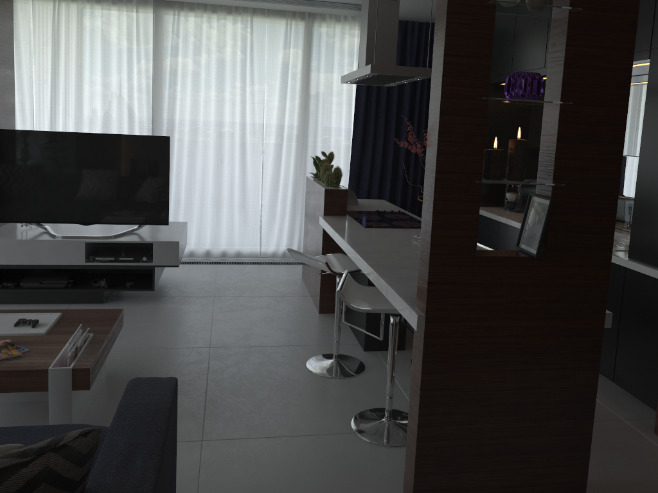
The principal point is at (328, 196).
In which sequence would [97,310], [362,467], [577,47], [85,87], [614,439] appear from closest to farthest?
1. [577,47]
2. [362,467]
3. [614,439]
4. [97,310]
5. [85,87]

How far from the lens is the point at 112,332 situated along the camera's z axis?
2905 mm

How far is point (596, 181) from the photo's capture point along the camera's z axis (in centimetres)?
210

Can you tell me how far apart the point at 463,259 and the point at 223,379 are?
1.73 m

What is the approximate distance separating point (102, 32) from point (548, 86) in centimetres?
462

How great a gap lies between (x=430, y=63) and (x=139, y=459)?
5240mm

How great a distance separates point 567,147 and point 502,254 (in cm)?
46

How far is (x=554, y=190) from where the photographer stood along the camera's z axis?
2074mm

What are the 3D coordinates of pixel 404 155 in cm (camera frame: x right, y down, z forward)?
(80, -43, 602)

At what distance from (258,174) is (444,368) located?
13.3ft

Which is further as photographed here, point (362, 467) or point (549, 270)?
point (362, 467)

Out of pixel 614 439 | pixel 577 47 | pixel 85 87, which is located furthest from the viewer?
pixel 85 87

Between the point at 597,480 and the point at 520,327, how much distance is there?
0.86m

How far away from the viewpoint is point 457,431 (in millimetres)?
2129

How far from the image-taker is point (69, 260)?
4186mm

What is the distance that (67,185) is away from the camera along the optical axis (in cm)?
431

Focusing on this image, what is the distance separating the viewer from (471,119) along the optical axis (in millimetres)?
1985

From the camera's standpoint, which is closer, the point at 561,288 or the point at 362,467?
the point at 561,288

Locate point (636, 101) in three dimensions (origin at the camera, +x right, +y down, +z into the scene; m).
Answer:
(2.08, -0.64, 3.85)

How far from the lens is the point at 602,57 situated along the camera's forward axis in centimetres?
204

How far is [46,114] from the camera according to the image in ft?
18.1

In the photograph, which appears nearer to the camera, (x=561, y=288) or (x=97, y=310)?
(x=561, y=288)

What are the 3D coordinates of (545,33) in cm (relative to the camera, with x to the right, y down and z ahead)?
(157, -118, 411)
